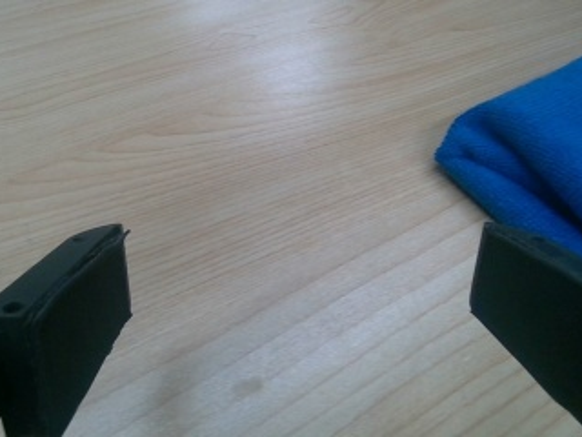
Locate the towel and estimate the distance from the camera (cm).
column 562, row 172, 15 cm
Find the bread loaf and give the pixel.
bread loaf not found
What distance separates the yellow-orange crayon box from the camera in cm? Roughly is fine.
no yellow-orange crayon box in view
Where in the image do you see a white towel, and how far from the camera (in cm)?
no white towel in this image
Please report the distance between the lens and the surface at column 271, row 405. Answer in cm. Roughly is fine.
approx. 12 cm
